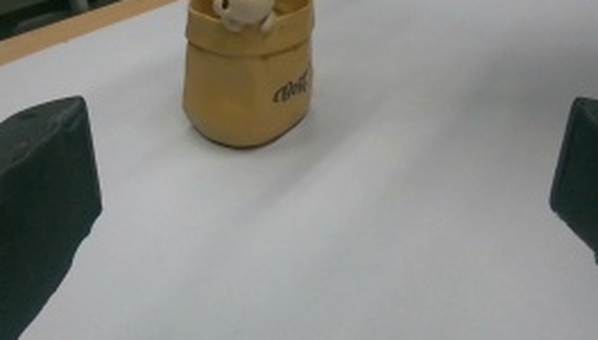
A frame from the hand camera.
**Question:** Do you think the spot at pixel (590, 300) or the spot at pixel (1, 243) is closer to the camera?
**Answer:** The spot at pixel (1, 243)

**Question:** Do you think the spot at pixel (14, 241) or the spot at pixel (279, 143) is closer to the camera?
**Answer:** The spot at pixel (14, 241)

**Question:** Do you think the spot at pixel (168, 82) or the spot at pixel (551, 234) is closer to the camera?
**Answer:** The spot at pixel (551, 234)

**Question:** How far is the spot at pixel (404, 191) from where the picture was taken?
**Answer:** About 27.0 cm

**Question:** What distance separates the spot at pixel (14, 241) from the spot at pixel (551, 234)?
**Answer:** About 24.2 cm

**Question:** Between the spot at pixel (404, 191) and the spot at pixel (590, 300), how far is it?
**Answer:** About 9.7 cm

